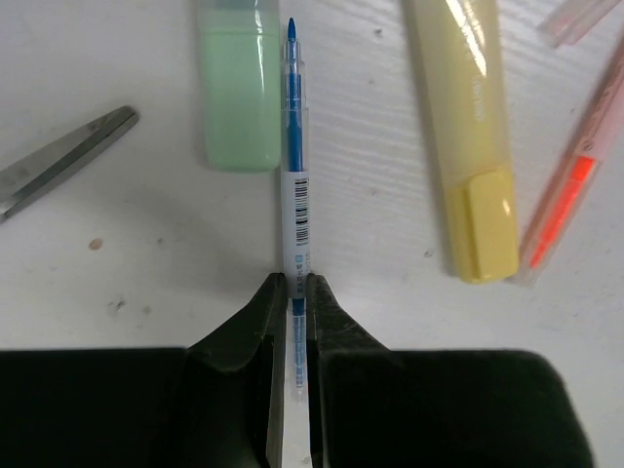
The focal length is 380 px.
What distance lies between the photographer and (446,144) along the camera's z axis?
12.9cm

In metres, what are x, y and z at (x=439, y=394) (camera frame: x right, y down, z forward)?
(0.010, 0.013, 0.032)

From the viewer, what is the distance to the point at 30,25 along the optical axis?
117 millimetres

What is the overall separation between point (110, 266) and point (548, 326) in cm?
18.7

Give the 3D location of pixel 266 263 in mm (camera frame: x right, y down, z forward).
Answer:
(-19, 10, 150)

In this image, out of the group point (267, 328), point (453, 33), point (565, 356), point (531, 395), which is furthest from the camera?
point (565, 356)

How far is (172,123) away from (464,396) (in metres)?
0.127

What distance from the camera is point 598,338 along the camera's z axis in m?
0.172

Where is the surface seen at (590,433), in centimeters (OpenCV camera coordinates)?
(14.0, 9.9, 19.3)

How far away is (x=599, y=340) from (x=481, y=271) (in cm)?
8.2

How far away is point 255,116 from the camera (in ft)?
0.400

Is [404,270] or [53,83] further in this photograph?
[404,270]

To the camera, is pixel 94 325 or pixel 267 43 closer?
pixel 267 43

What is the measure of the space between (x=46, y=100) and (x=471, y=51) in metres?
0.138

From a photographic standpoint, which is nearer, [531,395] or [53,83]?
[531,395]

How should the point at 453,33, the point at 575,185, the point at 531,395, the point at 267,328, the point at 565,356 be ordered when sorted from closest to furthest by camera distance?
the point at 531,395, the point at 267,328, the point at 453,33, the point at 575,185, the point at 565,356

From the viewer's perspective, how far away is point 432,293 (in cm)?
15.9

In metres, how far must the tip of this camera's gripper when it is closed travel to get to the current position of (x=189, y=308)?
0.048

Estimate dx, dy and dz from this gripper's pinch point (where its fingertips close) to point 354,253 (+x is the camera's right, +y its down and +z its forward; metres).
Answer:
(0.021, -0.011, 0.001)

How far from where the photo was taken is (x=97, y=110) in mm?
127

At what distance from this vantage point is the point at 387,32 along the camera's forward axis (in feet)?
0.401

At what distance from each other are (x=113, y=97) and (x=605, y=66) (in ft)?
0.547

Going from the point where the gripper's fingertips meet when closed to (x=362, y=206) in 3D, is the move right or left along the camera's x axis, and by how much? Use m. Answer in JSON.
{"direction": "right", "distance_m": 0.024}

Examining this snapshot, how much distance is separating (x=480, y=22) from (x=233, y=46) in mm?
75

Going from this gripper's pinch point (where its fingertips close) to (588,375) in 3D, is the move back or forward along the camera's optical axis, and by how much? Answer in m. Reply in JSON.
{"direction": "forward", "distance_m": 0.030}

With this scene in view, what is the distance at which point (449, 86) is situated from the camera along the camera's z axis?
0.120 meters

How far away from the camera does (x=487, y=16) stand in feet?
0.375
